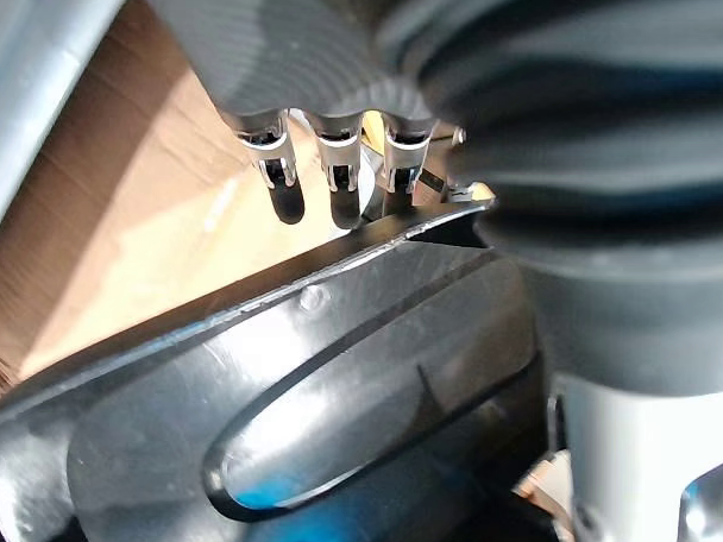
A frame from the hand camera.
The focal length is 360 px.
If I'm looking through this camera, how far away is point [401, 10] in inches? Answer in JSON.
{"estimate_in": 2.2}
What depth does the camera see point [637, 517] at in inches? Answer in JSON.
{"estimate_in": 2.6}
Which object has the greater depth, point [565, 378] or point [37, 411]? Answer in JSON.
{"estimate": "point [37, 411]"}
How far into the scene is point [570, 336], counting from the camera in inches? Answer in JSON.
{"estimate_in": 2.3}
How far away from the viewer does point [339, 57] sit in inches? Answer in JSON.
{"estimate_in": 2.8}
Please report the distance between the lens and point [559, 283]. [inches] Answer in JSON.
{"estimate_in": 2.2}
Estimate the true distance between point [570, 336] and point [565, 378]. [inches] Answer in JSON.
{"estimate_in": 0.4}
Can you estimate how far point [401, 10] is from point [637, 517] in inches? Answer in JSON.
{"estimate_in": 3.8}
